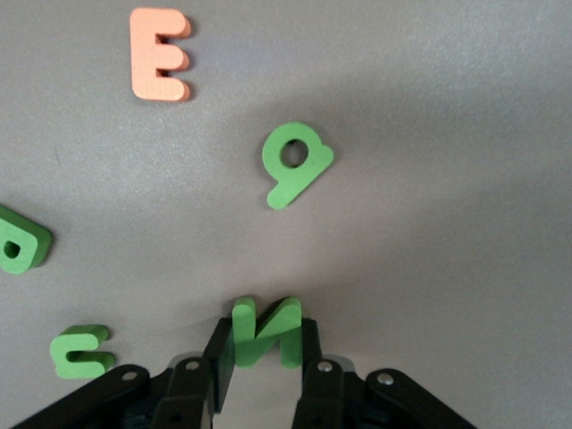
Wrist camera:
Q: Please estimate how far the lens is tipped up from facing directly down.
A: around 13°
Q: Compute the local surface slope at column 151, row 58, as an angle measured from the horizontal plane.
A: around 0°
